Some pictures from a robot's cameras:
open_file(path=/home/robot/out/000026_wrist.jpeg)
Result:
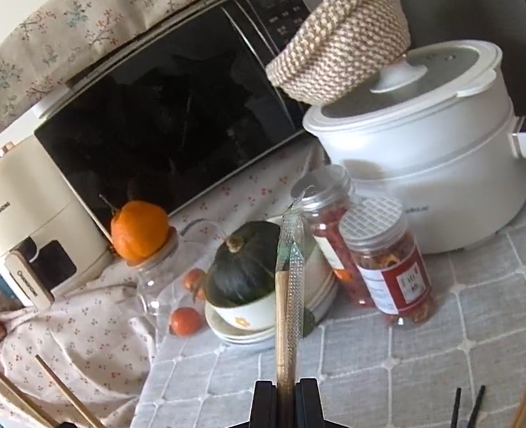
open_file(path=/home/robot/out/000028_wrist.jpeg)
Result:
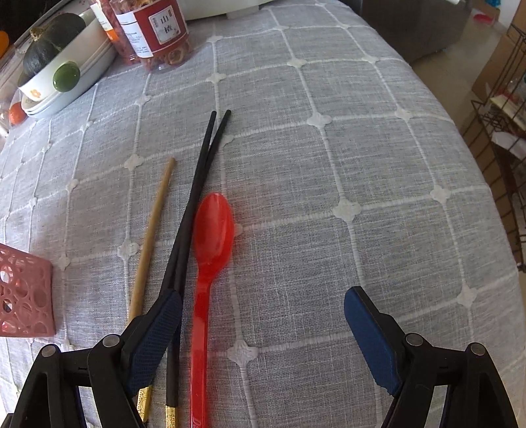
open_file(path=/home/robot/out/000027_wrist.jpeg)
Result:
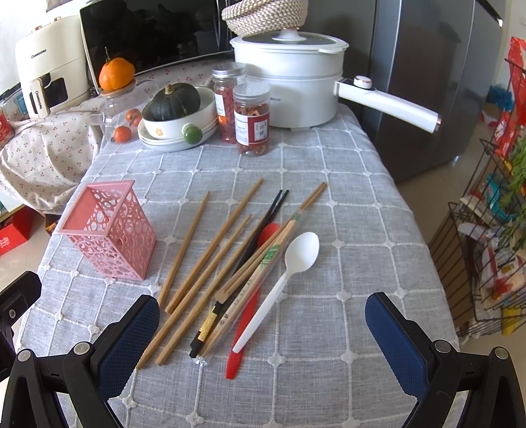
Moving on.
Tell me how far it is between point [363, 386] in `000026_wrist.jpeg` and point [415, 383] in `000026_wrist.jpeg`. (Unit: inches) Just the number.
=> 2.0
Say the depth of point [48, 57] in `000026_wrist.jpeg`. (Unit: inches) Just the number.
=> 19.5
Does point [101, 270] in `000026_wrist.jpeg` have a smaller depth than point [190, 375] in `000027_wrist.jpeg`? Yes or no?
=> no
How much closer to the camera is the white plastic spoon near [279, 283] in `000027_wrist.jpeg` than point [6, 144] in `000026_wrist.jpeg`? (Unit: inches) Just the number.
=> 16.4
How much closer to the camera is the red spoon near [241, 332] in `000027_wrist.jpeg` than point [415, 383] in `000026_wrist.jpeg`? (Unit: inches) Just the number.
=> 3.4
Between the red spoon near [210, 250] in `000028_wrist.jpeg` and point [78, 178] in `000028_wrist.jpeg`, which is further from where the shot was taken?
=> point [78, 178] in `000028_wrist.jpeg`
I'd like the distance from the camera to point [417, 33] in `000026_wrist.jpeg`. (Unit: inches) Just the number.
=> 25.1
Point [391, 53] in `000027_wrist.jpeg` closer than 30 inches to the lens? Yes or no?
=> yes
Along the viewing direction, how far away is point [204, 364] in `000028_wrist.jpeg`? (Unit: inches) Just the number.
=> 4.5
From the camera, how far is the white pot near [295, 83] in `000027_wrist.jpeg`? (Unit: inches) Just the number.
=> 14.8
